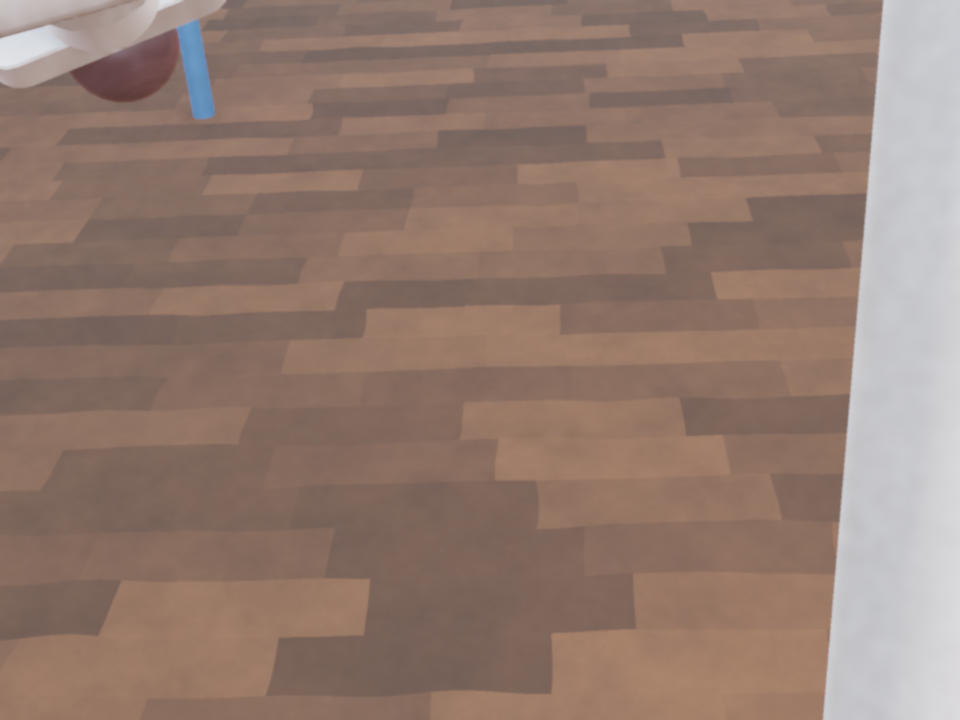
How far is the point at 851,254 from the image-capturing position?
4.121ft

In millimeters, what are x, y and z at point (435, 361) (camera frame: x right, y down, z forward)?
(-39, 1, 1136)

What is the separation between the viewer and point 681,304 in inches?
47.02

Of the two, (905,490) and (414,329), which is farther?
(414,329)

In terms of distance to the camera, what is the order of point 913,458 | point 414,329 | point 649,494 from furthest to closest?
point 414,329, point 649,494, point 913,458

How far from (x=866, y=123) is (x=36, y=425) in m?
0.99

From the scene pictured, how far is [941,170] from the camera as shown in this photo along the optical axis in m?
0.33

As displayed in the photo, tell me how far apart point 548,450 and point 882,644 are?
0.61 meters

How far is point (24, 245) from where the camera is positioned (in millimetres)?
1379

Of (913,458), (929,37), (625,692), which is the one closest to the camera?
(929,37)

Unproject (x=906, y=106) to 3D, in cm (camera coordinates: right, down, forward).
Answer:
(10.9, -6.5, 32.9)

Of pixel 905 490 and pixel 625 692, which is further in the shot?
pixel 625 692

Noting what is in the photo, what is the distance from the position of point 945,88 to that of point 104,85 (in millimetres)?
530

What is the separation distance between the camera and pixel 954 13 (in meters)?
0.31

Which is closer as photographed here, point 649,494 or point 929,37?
point 929,37

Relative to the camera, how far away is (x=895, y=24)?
328 mm

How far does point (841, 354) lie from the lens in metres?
1.11

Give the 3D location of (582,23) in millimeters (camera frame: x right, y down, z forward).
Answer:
(150, -494, 1894)

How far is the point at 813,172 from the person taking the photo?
141.8 centimetres

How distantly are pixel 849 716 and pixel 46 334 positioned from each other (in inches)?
37.50

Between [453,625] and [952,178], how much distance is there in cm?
59.4

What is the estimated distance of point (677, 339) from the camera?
1.14 m

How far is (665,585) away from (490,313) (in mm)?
395
